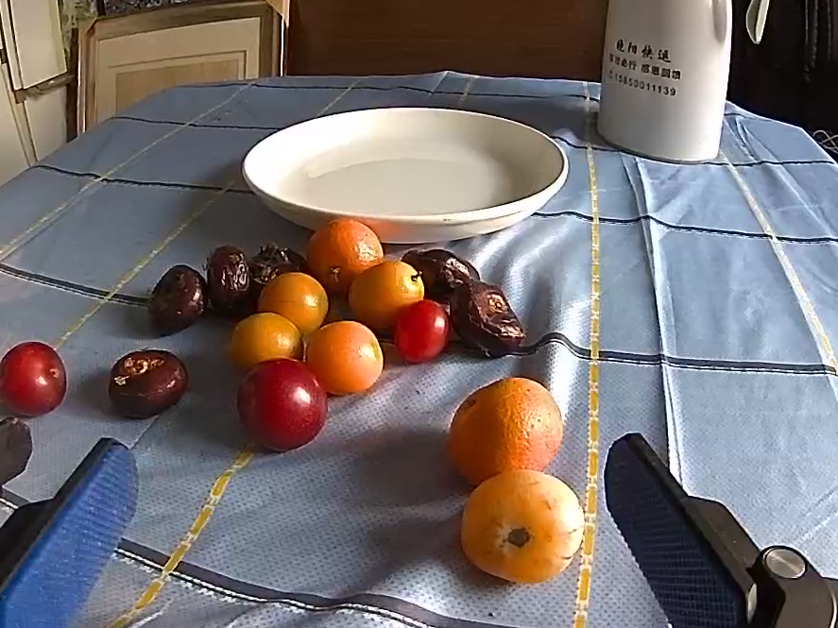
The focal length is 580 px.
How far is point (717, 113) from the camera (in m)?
0.502
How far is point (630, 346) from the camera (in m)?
0.297
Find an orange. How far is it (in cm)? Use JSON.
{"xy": [509, 425], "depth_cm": 21.0}
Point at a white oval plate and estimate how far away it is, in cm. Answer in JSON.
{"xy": [419, 174], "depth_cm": 48.7}
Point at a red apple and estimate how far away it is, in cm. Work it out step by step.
Position in the image: (283, 403)
Opposite edges: (257, 366), (306, 442)
Apparent size = sqrt((306 - 257)^2 + (442 - 366)^2) = 90 px
Real size ≈ 3.9 cm
Depth = focal length * real size / apparent size = 580 * 3.9 / 90 = 25.1 cm
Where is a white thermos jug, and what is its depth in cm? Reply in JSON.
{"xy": [666, 50], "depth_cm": 47.2}
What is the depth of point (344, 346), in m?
0.269
